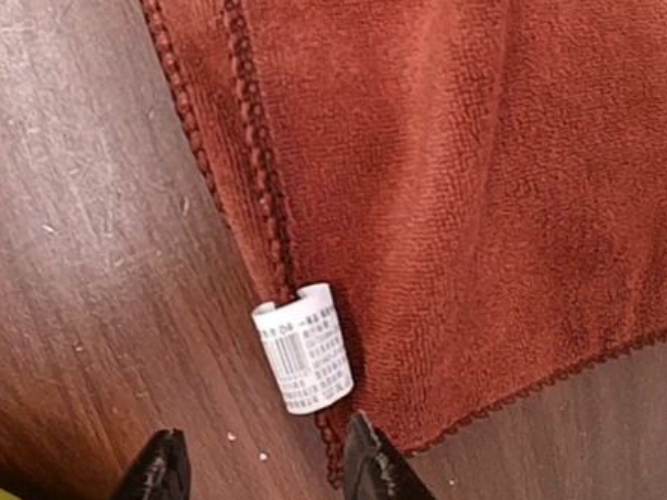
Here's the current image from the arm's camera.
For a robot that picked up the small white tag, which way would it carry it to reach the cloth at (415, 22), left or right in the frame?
right
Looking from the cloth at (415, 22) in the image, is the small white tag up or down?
down
